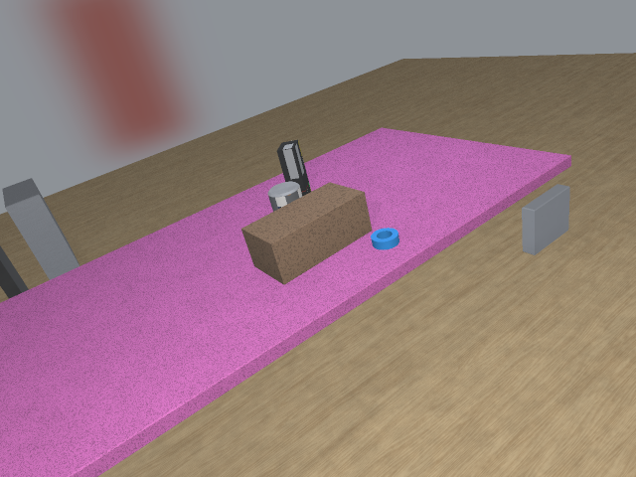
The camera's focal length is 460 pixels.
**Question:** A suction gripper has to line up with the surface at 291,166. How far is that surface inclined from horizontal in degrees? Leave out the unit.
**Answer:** 90

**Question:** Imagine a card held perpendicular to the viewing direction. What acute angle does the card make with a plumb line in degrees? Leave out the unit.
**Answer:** 28

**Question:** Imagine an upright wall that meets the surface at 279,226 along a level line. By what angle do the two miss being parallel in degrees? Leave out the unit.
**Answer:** 90

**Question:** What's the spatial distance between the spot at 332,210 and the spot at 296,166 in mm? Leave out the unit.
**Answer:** 258

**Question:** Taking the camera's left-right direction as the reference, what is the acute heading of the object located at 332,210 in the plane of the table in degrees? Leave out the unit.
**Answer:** 38

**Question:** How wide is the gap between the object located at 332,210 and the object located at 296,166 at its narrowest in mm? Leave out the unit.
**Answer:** 121

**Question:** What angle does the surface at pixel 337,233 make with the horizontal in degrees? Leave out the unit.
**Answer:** 90

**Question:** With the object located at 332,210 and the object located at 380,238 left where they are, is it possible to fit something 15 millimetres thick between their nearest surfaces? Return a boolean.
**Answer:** true

